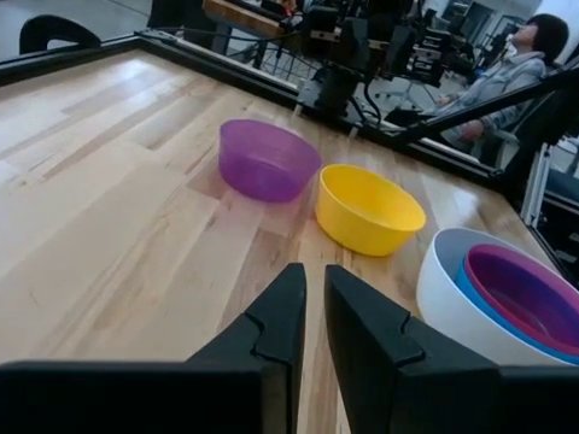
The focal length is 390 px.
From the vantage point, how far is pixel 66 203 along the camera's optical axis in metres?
0.297

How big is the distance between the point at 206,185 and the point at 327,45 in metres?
0.276

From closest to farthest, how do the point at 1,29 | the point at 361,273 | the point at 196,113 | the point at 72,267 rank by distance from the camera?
the point at 72,267 → the point at 361,273 → the point at 196,113 → the point at 1,29

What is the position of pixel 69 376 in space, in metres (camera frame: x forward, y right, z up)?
(0.034, -0.020, -0.014)

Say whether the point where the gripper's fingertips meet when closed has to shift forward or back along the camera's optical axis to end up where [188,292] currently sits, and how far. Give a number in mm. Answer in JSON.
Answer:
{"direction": "forward", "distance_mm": 164}

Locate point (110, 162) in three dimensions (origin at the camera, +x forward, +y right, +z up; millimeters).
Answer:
(368, -171, 52)

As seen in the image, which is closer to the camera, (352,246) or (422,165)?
(352,246)

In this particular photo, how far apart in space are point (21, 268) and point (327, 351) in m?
0.209

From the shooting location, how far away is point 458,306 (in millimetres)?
302

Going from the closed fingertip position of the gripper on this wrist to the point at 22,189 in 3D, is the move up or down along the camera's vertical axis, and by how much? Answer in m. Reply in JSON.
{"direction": "up", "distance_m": 0.041}

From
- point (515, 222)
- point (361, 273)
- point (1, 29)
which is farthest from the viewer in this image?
point (1, 29)

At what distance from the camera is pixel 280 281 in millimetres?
94

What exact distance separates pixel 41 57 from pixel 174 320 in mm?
439

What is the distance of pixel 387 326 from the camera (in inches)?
2.75

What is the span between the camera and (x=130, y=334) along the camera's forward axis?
0.752 feet

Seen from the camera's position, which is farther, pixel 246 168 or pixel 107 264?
pixel 246 168

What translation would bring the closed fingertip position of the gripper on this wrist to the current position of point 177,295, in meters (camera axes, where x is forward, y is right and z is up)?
(0.157, -0.085, -0.034)

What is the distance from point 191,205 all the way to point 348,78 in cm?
46.2

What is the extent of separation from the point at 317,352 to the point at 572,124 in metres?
0.737

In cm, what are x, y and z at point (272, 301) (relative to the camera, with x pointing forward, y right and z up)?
(8.0, -0.4, -1.7)

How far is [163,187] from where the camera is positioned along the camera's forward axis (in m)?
0.368

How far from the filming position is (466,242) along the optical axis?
0.398 meters

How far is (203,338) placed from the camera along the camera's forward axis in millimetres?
247

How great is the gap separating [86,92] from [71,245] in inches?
11.58

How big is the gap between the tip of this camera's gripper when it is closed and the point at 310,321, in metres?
0.198

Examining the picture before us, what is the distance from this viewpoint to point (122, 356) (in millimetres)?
216
